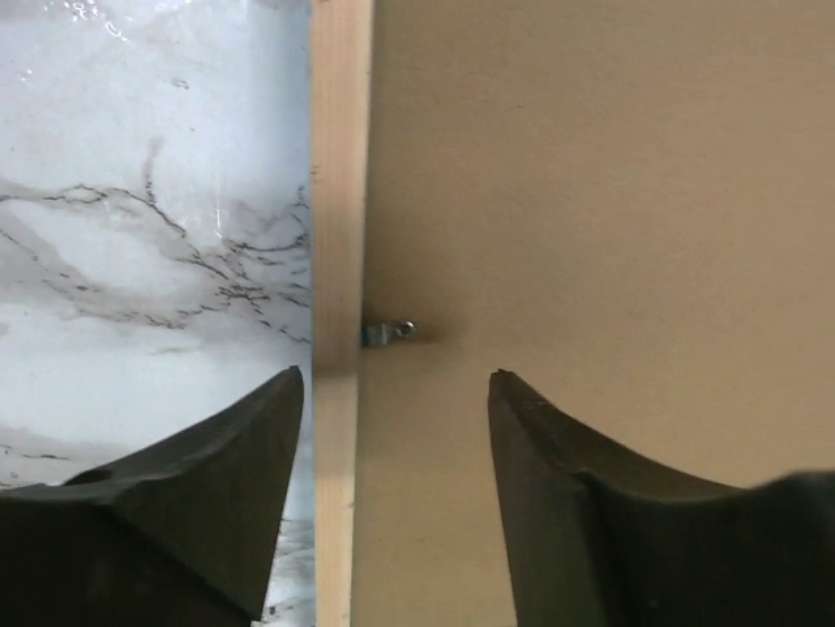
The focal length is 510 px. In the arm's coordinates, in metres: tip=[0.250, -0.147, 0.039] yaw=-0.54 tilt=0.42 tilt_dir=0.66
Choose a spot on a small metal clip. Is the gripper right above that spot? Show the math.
Small metal clip: at (375, 336)
Where the gripper would land: (390, 343)
Offset right in the image ≈ -0.005 m
Offset up in the image ≈ 0.004 m
Image right, in the arm's axes = (cos(yaw), sin(yaw)) = (cos(-0.54), sin(-0.54)) = (0.858, -0.514)
Image up, in the arm's axes = (-sin(yaw), cos(yaw)) = (0.514, 0.858)
Move = offset right × image right + offset up × image up = -0.005 × (0.858, -0.514) + 0.004 × (0.514, 0.858) = (-0.002, 0.006) m
New position = tip + move = (0.250, -0.147) + (-0.002, 0.006) = (0.248, -0.141) m
Length of the move = √((-0.002)² + 0.006²) = 0.006 m
Lined up (within 0.02 m)? 0.006 < 0.02, so yes
